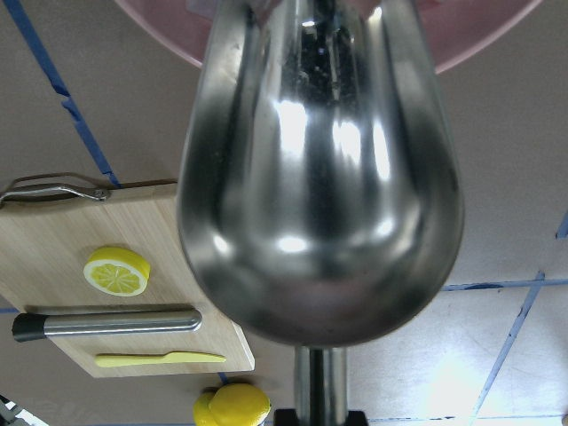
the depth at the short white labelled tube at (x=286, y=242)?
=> I can't find the short white labelled tube in this picture.
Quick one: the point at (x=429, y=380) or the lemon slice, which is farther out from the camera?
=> The point at (x=429, y=380).
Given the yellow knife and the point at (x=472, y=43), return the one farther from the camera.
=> The yellow knife.
